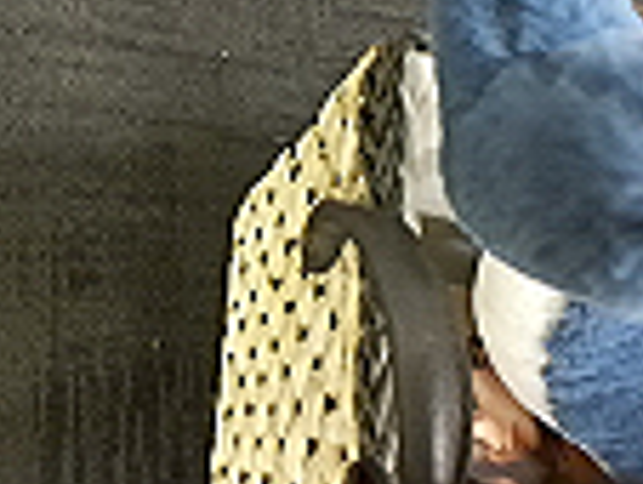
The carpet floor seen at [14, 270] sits 34.3 cm from the camera.
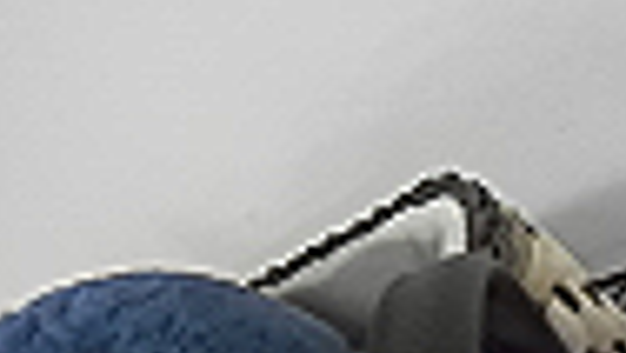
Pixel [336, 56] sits 36.2 cm from the camera.
